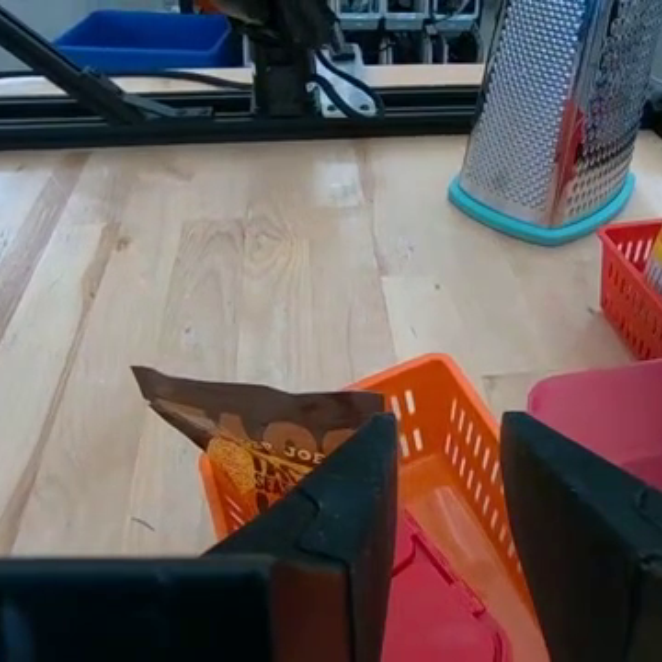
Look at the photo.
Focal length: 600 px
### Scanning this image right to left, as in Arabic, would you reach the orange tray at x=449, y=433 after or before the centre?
before

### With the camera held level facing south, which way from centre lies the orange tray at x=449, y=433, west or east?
west

